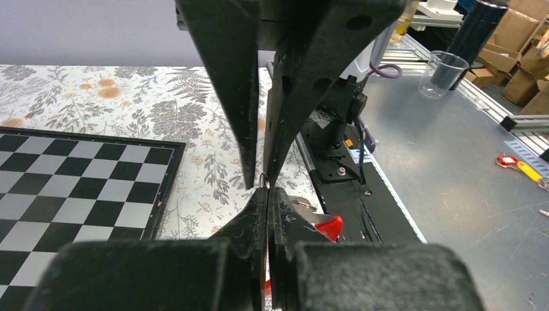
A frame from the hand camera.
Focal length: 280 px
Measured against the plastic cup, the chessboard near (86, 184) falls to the left in the image.
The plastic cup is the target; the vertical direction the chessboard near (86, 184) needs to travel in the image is up.
